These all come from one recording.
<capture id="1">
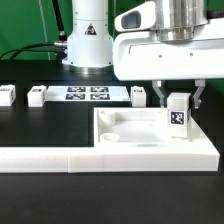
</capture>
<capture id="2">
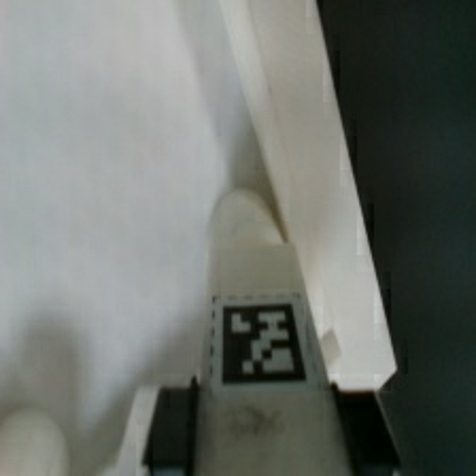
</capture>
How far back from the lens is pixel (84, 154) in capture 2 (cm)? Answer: From where the picture was taken, pixel (84, 154) in capture 2 is about 13.9 cm away.
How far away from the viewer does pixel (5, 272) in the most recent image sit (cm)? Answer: The camera depth at pixel (5, 272) in the most recent image is 14.4 cm.
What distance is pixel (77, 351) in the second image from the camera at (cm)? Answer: Along the camera's viewing axis, pixel (77, 351) in the second image is 15.7 cm out.
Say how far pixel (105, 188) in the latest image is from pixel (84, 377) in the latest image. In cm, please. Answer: As the crow flies, pixel (105, 188) in the latest image to pixel (84, 377) in the latest image is 5.5 cm.
